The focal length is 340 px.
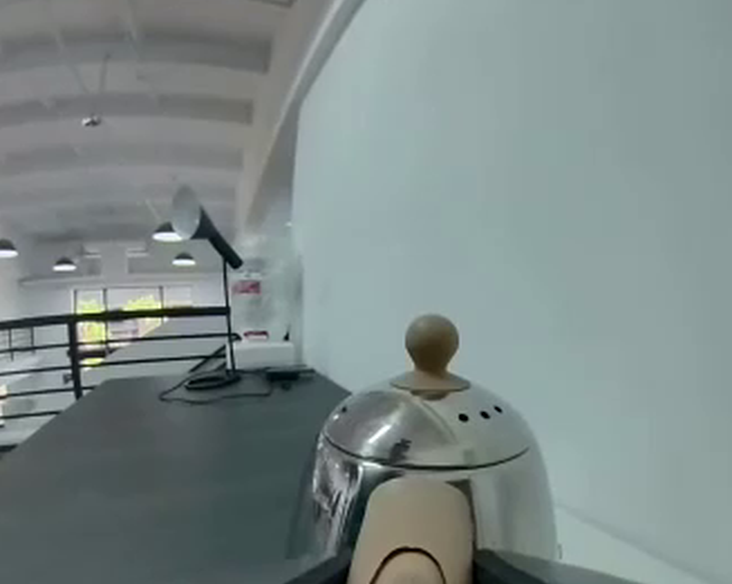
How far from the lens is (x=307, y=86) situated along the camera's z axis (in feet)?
5.776

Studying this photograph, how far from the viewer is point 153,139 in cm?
469.5

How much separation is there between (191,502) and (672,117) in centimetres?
68.1

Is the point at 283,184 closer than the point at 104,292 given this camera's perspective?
Yes

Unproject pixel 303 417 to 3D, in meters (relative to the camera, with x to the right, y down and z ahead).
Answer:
(-0.142, 0.268, 0.699)

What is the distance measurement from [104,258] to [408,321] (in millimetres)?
6755

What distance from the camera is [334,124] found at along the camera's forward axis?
1.292 metres

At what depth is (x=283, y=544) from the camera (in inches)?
10.60

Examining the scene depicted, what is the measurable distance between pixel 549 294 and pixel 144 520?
553mm

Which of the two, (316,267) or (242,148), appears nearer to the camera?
(316,267)

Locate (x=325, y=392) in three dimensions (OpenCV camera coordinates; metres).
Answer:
(-0.119, 0.282, 0.929)

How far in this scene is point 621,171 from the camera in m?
0.306

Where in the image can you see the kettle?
(439, 459)

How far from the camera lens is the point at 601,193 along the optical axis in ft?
1.074

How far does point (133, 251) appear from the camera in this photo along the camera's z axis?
5686mm

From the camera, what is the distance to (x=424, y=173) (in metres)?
0.676

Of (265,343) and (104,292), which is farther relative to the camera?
(104,292)

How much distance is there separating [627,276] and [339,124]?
1.170 meters
